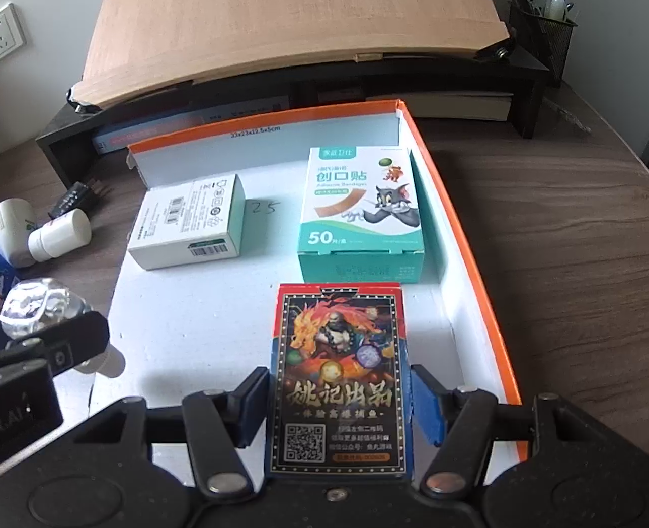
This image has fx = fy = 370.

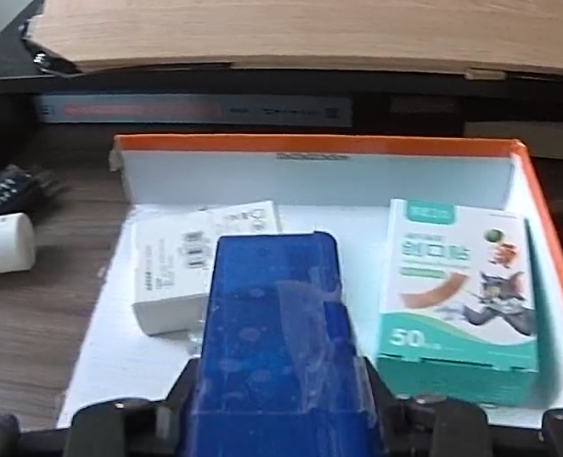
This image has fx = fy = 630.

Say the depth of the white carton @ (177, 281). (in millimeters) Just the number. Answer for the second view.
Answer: 295
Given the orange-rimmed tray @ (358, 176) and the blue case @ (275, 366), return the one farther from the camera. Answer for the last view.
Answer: orange-rimmed tray
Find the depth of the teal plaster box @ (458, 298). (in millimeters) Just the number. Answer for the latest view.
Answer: 271
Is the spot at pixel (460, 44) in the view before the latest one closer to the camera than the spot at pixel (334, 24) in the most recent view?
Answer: Yes.
